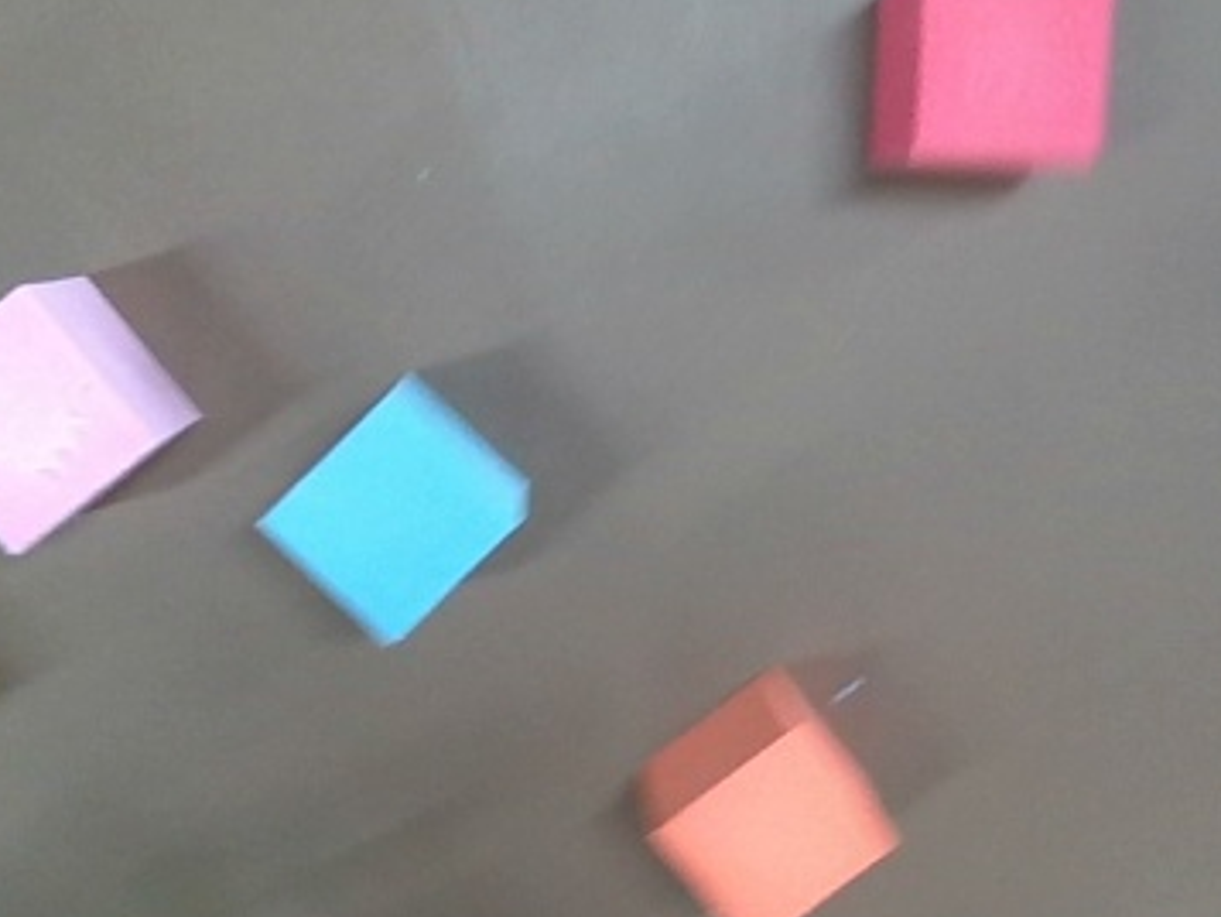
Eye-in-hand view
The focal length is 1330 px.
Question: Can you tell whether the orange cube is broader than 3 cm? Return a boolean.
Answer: true

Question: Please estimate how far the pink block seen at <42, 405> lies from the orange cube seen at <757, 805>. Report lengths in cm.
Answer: 26.6 cm

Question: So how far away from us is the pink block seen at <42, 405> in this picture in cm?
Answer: 40.8 cm

